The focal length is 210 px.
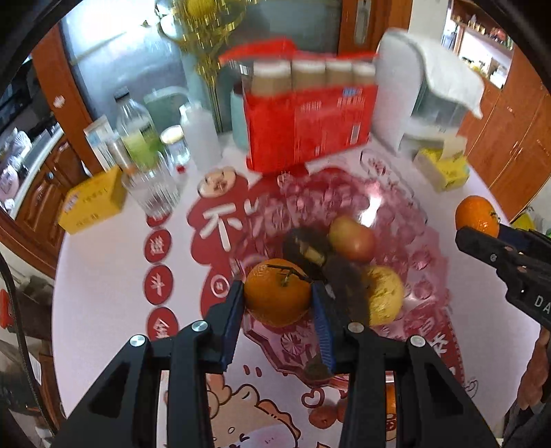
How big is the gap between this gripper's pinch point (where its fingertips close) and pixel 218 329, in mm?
58

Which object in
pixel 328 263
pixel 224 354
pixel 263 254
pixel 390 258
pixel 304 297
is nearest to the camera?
pixel 224 354

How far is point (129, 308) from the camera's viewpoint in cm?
25.4

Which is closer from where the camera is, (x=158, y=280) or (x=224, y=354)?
(x=224, y=354)

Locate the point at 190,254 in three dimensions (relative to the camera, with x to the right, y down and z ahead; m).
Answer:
(-0.126, 0.031, 0.301)

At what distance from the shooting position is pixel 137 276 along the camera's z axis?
28.0 cm

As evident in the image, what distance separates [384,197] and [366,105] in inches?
8.15

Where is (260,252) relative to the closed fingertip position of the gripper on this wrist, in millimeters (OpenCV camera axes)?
(-16, -13, 122)

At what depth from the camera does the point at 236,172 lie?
1.269 feet

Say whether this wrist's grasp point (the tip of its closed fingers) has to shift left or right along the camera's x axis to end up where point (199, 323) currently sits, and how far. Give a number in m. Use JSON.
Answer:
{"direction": "left", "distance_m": 0.031}

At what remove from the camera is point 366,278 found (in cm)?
22.3

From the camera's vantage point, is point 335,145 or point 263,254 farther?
point 335,145

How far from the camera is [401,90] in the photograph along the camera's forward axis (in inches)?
11.42

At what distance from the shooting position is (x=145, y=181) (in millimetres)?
319

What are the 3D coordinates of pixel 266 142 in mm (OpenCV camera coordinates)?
(-13, -145, 316)

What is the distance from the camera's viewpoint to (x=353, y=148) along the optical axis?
0.424 meters

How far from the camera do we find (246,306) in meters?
0.113

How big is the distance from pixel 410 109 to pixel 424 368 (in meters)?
0.439

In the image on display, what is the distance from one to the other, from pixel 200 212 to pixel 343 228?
22.8 centimetres

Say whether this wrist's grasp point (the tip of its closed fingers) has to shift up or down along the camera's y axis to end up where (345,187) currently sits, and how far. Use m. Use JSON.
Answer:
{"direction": "up", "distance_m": 0.101}

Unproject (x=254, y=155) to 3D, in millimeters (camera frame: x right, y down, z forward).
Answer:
(-33, -133, 344)

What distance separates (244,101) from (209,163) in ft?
0.530

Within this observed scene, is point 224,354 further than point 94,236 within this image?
No

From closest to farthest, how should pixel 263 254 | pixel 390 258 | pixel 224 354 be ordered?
pixel 224 354, pixel 263 254, pixel 390 258

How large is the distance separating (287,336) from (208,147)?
0.351 metres

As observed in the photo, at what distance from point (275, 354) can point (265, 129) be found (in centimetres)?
29.6

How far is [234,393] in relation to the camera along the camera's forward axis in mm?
203
